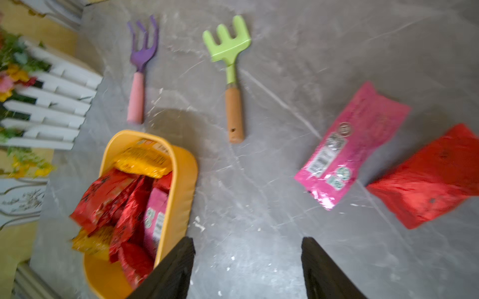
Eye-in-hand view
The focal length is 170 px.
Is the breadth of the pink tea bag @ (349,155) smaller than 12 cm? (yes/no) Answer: Yes.
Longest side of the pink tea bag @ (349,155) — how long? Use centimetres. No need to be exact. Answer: 14 cm.
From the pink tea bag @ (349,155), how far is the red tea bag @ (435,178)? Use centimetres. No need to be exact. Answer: 7 cm.
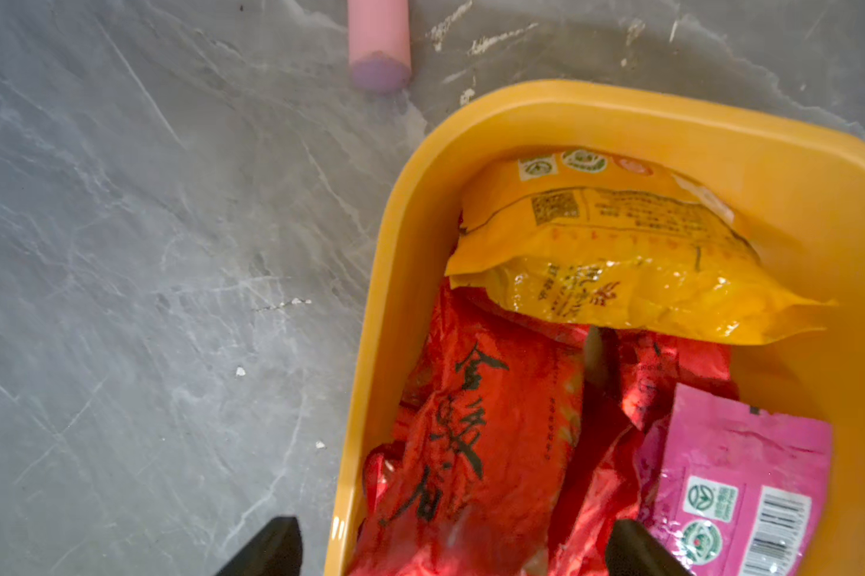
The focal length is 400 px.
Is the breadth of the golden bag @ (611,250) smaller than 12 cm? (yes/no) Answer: Yes.
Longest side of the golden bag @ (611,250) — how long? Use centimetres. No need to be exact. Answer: 9 cm.
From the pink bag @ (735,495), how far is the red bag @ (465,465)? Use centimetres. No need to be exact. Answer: 10 cm.
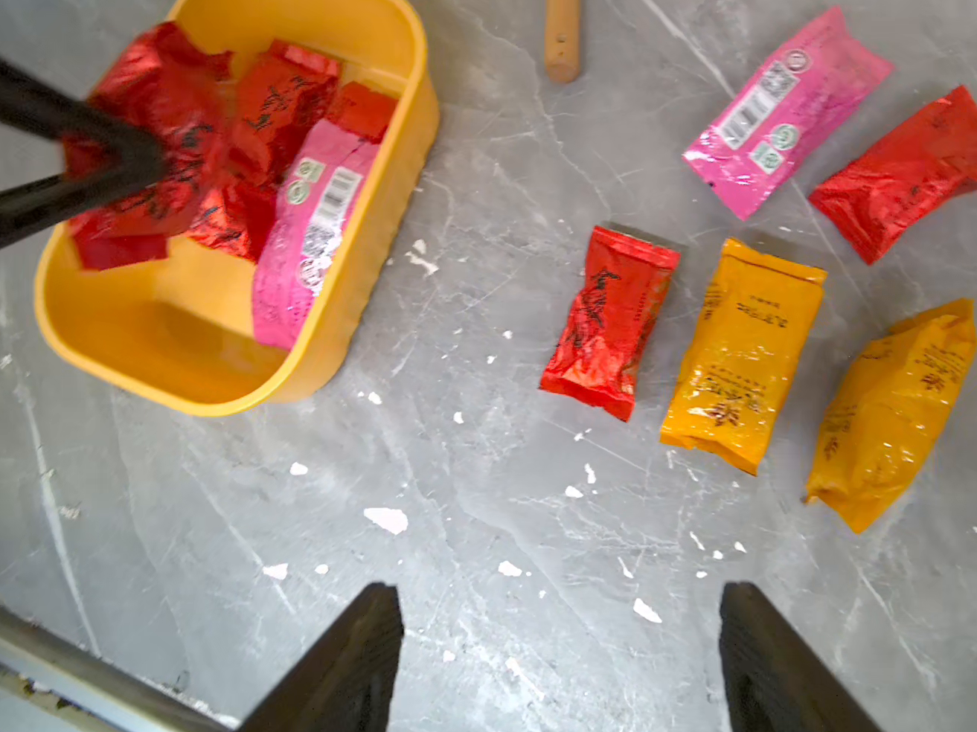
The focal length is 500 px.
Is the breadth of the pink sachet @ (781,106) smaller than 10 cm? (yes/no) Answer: Yes.
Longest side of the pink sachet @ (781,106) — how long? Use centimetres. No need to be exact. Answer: 13 cm.
